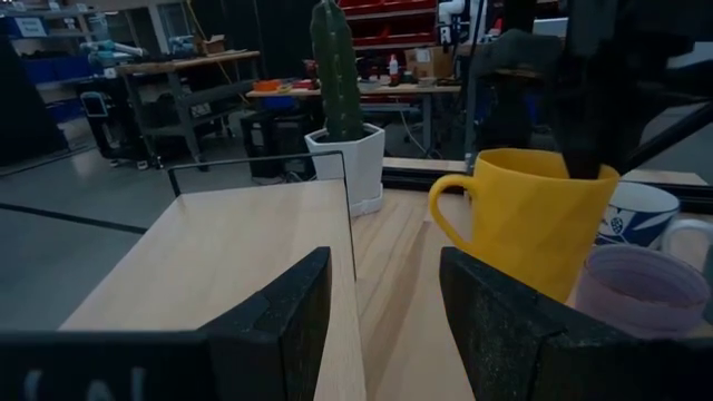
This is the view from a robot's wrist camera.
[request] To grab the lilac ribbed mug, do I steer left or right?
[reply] Right.
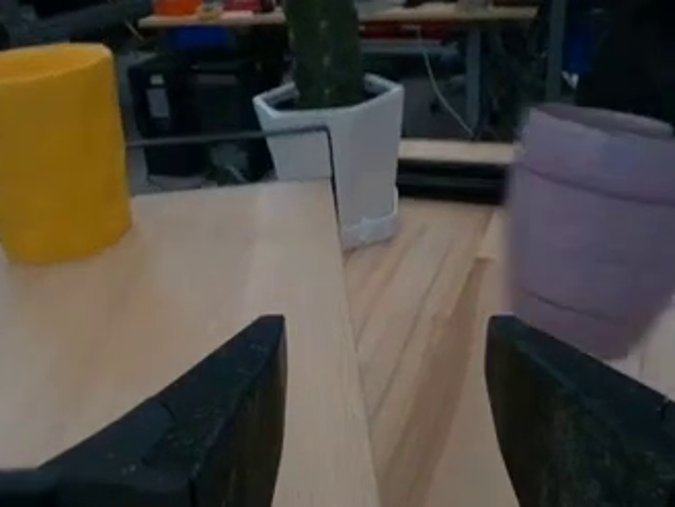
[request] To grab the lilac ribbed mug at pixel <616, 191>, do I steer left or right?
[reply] Right.
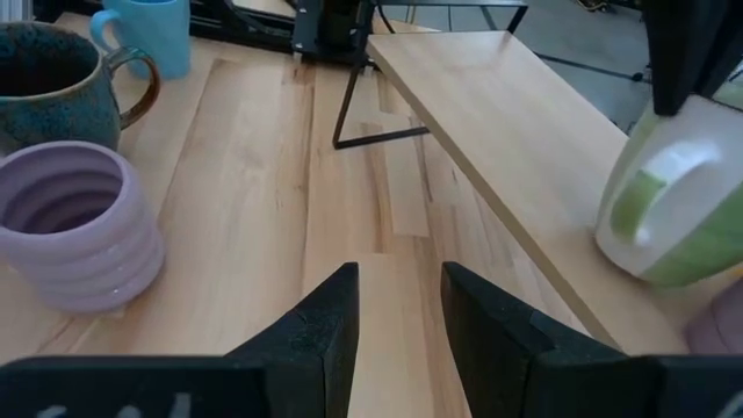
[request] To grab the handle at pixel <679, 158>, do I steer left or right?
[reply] Right.
